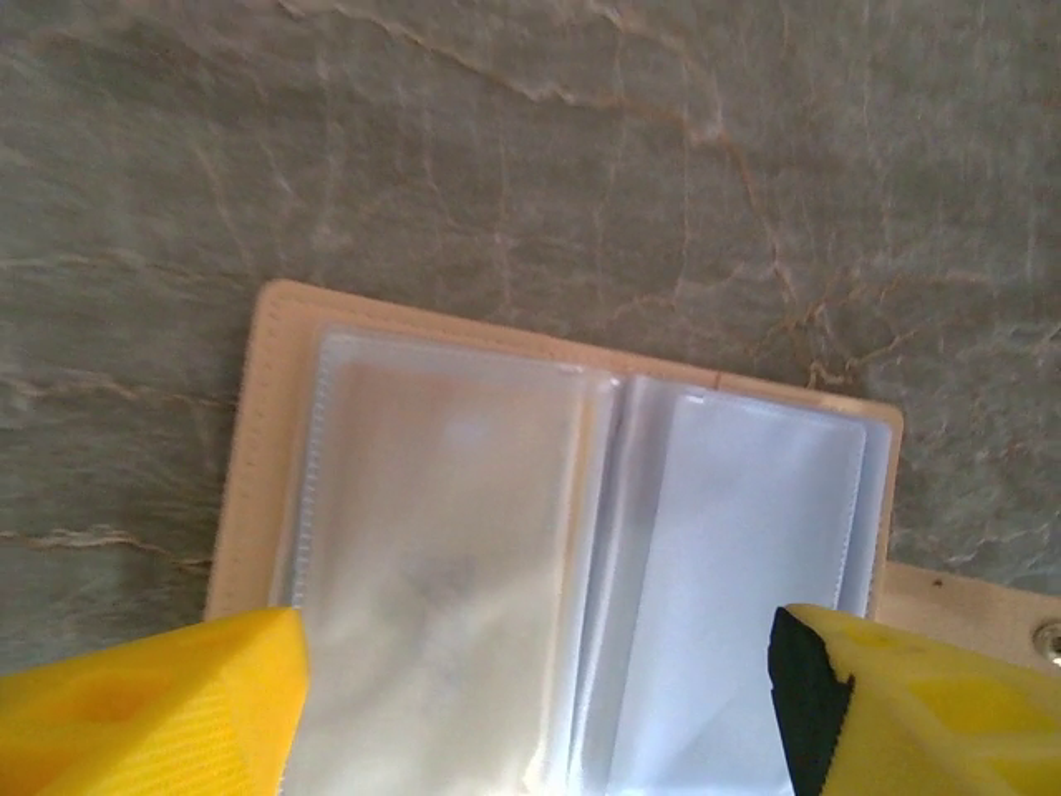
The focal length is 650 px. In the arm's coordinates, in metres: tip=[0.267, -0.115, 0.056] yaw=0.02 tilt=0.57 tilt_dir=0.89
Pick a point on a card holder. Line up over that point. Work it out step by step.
Card holder: at (539, 563)
Going straight down, the gripper lands at: (460, 572)
Gap right in the image ~ 0.018 m
Gap up in the image ~ 0.000 m
Image right, in the arm's axes = (cos(yaw), sin(yaw)) = (cos(0.02), sin(0.02)) = (1.000, 0.020)
Image up, in the arm's axes = (-sin(yaw), cos(yaw)) = (-0.020, 1.000)
Move = gap right * image right + gap up * image up = 0.018 * (1.000, 0.020) + 0.000 * (-0.020, 1.000) = (0.018, 0.000) m
New position = tip + move = (0.267, -0.115) + (0.018, 0.000) = (0.285, -0.115) m
Length of the move = sqrt(0.018**2 + 0.000**2) = 0.018 m
Lined up before moving (within 0.02 m)? 0.018 < 0.02, so yes
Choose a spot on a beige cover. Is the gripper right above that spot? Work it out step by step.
Beige cover: at (292, 314)
Going straight down, the gripper lands at: (460, 572)
Gap right in the image ~ -0.030 m
Gap up in the image ~ 0.051 m
Image right, in the arm's axes = (cos(yaw), sin(yaw)) = (cos(0.02), sin(0.02)) = (1.000, 0.020)
Image up, in the arm's axes = (-sin(yaw), cos(yaw)) = (-0.020, 1.000)
Move = gap right * image right + gap up * image up = -0.030 * (1.000, 0.020) + 0.051 * (-0.020, 1.000) = (-0.031, 0.050) m
New position = tip + move = (0.267, -0.115) + (-0.031, 0.050) = (0.236, -0.065) m
Length of the move = sqrt((-0.031)**2 + 0.050**2) = 0.059 m
Lined up (within 0.02 m)? 0.059 >= 0.02, so no
